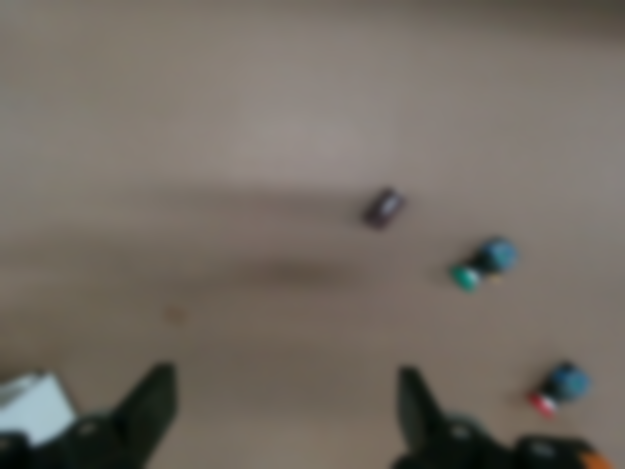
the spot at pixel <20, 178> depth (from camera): 19 inches
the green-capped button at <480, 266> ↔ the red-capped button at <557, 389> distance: 9 inches
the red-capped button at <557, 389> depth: 21 inches
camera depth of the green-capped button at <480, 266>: 19 inches
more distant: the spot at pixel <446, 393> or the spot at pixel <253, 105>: The spot at pixel <446, 393>
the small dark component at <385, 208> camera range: 19 inches
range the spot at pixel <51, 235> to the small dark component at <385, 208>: 17 inches
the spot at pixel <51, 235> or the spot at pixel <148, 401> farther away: The spot at pixel <51, 235>
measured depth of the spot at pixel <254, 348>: 21 inches
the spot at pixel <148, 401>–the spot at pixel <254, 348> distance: 17 inches
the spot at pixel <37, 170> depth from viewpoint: 19 inches
